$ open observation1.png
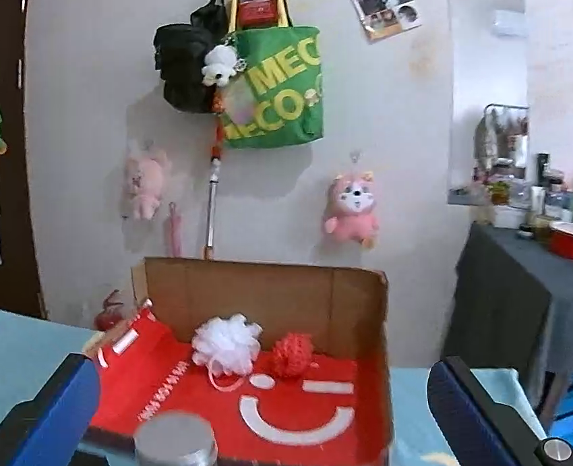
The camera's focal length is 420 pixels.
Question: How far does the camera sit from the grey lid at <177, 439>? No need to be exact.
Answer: roughly 249 millimeters

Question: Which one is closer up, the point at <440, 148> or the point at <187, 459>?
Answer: the point at <187, 459>

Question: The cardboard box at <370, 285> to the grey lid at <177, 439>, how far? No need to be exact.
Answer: roughly 358 millimeters

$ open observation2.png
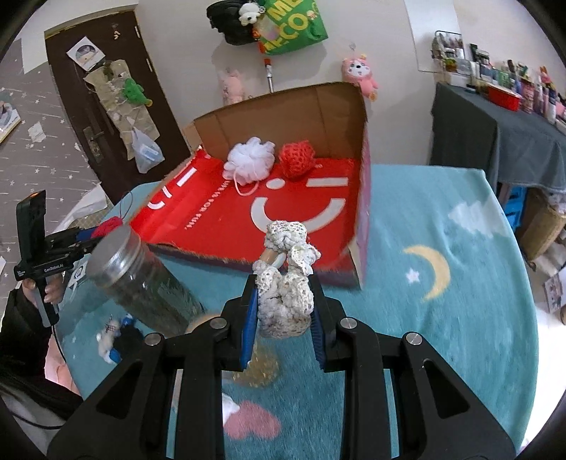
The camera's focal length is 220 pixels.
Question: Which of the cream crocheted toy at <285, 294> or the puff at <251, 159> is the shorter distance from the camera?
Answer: the cream crocheted toy

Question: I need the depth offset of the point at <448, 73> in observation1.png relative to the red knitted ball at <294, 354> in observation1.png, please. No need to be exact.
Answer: roughly 747 millimeters

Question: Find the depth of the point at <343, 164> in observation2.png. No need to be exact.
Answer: roughly 351 millimeters

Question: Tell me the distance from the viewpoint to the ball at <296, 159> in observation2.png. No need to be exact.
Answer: roughly 319 millimeters

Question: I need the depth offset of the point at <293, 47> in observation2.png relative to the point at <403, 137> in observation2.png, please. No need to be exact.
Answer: roughly -237 millimeters

